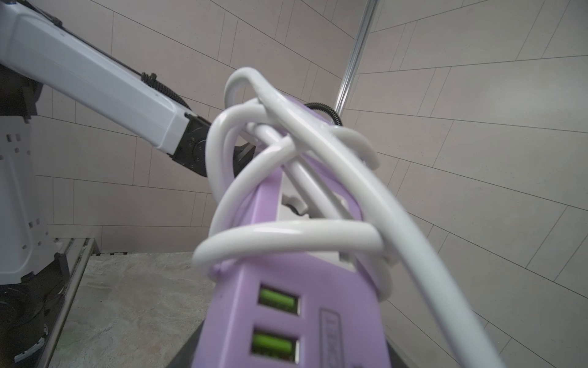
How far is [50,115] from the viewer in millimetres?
485

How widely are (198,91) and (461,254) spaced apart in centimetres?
81.7

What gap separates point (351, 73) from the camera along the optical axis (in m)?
0.82

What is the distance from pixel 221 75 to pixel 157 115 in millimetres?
481

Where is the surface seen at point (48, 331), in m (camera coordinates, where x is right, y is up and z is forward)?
(-0.419, -0.222, 0.361)

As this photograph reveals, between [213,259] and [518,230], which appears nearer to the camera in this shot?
[213,259]

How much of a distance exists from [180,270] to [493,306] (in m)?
0.78

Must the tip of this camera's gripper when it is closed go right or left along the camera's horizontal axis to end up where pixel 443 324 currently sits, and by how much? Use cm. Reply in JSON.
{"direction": "right", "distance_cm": 3.6}

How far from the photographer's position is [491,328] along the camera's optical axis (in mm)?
441

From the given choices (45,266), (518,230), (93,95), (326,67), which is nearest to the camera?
(93,95)

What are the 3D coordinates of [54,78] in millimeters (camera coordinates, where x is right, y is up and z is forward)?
(-231, 110, 206)

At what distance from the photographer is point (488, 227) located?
18.22 inches

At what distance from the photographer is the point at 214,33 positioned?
59.5cm

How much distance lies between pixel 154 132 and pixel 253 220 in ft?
0.79

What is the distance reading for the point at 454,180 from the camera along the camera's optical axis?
1.708 ft

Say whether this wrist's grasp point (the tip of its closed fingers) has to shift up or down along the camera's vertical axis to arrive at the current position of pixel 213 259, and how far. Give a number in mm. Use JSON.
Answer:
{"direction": "up", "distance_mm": 33}

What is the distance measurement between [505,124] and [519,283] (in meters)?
0.32

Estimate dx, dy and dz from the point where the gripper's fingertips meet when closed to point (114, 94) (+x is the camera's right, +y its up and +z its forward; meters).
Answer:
(-0.185, 0.152, 0.127)

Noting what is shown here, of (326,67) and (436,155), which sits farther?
(326,67)

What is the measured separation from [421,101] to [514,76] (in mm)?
183

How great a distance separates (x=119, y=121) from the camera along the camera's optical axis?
0.762 ft

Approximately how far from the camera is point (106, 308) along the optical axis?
43.9 centimetres

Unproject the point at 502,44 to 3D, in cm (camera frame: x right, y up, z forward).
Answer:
(49.6, 32.0, 47.2)

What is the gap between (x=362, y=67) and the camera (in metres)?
0.79

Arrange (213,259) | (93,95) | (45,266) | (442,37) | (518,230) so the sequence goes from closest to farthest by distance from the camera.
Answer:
1. (213,259)
2. (93,95)
3. (45,266)
4. (518,230)
5. (442,37)

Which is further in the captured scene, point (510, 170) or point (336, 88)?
point (336, 88)

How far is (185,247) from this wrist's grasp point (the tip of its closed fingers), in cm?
76.4
